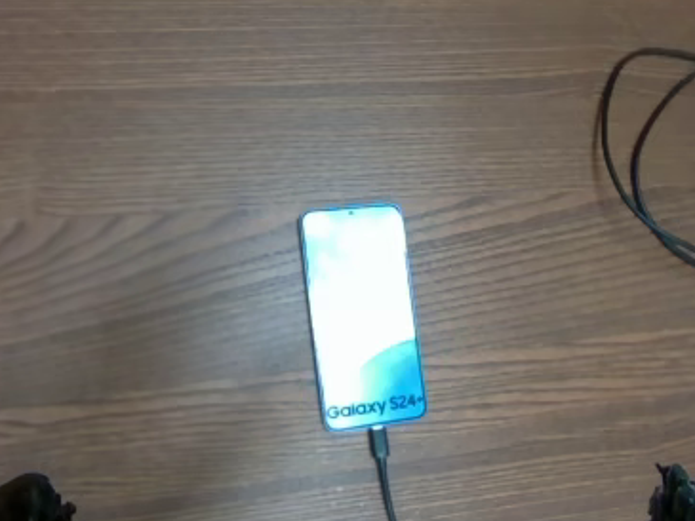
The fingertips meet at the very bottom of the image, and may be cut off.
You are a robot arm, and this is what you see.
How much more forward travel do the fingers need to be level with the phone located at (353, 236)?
About 347 millimetres

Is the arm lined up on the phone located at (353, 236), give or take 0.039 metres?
Nope

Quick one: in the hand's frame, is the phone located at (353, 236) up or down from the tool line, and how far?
Down by 91 millimetres

